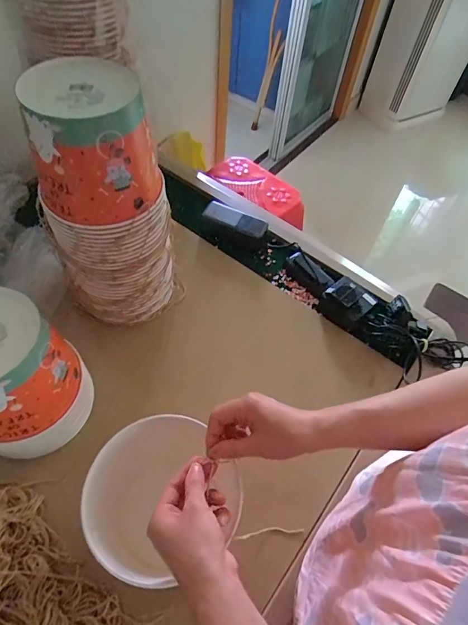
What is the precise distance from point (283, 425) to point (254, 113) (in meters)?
2.469

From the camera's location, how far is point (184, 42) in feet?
4.761

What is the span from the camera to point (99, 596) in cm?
45.4

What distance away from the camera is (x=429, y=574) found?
0.265 m

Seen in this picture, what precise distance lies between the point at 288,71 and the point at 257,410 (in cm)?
220.3

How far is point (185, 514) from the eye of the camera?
344mm

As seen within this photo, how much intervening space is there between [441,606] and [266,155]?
7.522 ft

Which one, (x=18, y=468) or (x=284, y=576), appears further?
(x=18, y=468)

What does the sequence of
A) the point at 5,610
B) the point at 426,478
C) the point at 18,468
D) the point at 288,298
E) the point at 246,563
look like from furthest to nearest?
the point at 288,298, the point at 18,468, the point at 246,563, the point at 5,610, the point at 426,478

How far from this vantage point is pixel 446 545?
0.275m

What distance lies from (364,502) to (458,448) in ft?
0.520

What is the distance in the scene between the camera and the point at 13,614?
1.350ft

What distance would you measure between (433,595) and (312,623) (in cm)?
19.1

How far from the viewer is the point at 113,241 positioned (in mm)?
526

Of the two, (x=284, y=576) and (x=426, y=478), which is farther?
(x=284, y=576)

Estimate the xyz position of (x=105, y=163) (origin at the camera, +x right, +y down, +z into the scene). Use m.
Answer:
(-0.143, -0.165, 0.441)

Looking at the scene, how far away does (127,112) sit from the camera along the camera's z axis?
0.437m

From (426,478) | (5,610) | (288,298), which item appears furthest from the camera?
(288,298)

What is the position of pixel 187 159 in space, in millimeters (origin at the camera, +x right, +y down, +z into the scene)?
(-147, -488, 1267)

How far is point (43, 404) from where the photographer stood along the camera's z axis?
47.4 centimetres

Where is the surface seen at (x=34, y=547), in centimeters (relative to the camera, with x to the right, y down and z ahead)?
(-23.6, 27.7, 46.9)

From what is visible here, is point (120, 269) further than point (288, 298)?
No

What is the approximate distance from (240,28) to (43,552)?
2472mm
